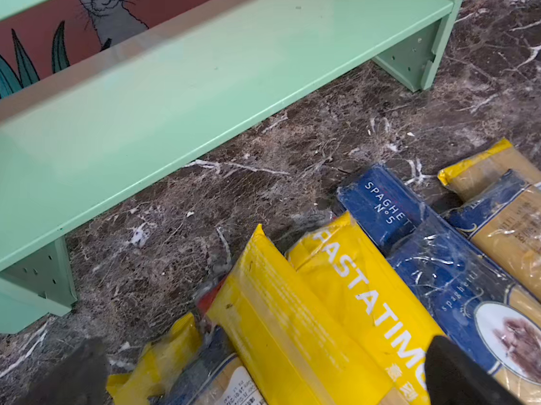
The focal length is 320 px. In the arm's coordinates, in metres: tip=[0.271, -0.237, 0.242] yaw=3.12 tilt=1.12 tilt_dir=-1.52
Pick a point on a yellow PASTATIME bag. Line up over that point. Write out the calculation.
Yellow PASTATIME bag: pixel (322, 384)
Spot straight below the gripper: (292, 399)
Offset right in the image ≈ 0.021 m
Offset up in the image ≈ 0.006 m
Image right, in the arm's axes = (cos(yaw), sin(yaw)) = (cos(3.12), sin(3.12)) = (-1.000, 0.022)
Image up, in the arm's axes = (-sin(yaw), cos(yaw)) = (-0.022, -1.000)
Move = offset right * image right + offset up * image up = 0.021 * (-1.000, 0.022) + 0.006 * (-0.022, -1.000) = (-0.021, -0.006) m
Goal = tip + move = (0.271, -0.237) + (-0.021, -0.006) = (0.250, -0.243) m
Distance to move = sqrt((-0.021)^2 + (-0.006)^2) = 0.022 m
Already lined up (within 0.02 m)? 0.022 >= 0.02, so no
